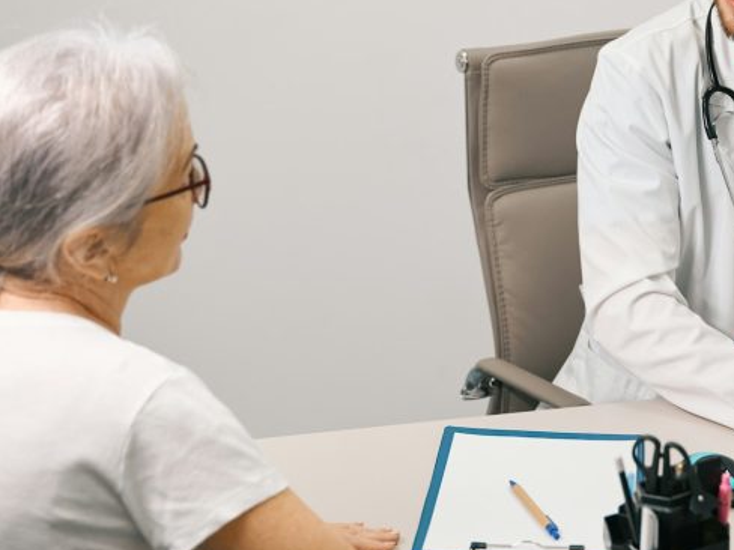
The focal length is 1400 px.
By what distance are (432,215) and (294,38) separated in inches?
17.4

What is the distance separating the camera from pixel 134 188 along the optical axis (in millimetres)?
1193

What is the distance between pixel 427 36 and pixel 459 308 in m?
0.56

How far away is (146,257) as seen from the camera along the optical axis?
1261 mm

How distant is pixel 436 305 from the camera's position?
111 inches

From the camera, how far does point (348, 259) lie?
9.06 ft

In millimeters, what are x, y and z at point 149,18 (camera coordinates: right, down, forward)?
(-395, -468, 2588)

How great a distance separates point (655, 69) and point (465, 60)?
0.27 meters

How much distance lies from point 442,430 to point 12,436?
63cm

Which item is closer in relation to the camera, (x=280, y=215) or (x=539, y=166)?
(x=539, y=166)

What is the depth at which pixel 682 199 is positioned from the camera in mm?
1883

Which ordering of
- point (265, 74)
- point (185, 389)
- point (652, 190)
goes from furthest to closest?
1. point (265, 74)
2. point (652, 190)
3. point (185, 389)

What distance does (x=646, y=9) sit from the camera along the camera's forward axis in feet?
8.78

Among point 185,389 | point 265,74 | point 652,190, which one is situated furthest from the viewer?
point 265,74

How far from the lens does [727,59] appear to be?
1880 mm

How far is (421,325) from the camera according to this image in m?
2.84

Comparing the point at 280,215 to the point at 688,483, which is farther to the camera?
the point at 280,215

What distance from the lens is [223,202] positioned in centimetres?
270

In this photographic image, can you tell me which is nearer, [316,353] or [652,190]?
[652,190]

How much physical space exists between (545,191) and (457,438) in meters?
0.56

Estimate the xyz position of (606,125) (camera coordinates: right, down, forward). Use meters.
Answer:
(0.33, -0.20, 1.89)

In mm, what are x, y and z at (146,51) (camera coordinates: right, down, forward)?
(-189, -193, 1226)

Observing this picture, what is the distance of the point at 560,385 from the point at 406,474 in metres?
0.58
